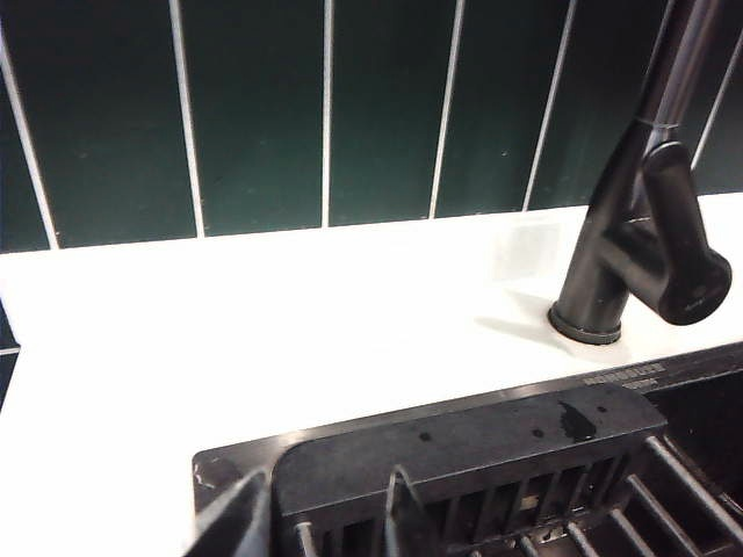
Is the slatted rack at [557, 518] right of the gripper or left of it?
right
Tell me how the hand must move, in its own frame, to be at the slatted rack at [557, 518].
10.9 centimeters to the right, 18.8 centimeters down, 13.7 centimeters forward.
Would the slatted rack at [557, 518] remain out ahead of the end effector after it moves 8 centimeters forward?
Yes.
